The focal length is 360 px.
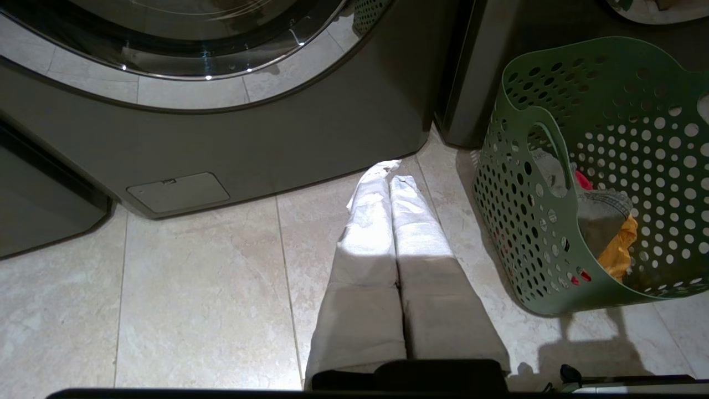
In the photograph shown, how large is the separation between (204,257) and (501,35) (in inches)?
27.28

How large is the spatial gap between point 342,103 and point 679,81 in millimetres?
511

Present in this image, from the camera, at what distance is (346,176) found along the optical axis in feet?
2.73

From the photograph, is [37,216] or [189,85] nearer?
[189,85]

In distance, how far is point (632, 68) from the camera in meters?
0.59

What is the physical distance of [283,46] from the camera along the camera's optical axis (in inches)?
18.64

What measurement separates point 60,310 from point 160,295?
20.0 cm

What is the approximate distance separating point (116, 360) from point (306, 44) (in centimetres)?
65.7

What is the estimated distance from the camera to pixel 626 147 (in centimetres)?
63.2

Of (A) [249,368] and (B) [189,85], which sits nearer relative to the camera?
(B) [189,85]

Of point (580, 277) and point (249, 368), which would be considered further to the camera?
point (249, 368)

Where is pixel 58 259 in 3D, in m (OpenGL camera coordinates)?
(-0.630, -0.122, -0.755)

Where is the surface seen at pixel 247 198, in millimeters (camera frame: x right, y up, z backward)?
(-232, 10, -781)

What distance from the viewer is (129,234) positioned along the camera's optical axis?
0.78 meters

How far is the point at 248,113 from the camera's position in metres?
0.57

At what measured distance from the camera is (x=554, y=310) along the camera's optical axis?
577mm

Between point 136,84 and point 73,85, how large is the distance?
7.0 centimetres

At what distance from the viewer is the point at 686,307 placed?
66.8cm

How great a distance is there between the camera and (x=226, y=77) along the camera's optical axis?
0.49 metres

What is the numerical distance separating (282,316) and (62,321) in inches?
17.02

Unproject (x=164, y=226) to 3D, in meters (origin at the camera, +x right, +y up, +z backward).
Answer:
(-0.418, -0.054, -0.785)
